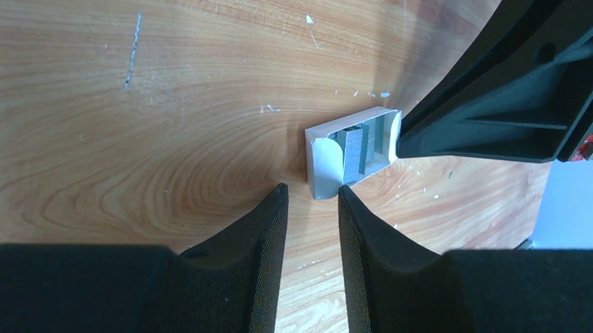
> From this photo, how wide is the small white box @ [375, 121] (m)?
0.033 meters.
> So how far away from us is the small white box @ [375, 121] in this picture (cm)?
17.1 centimeters.
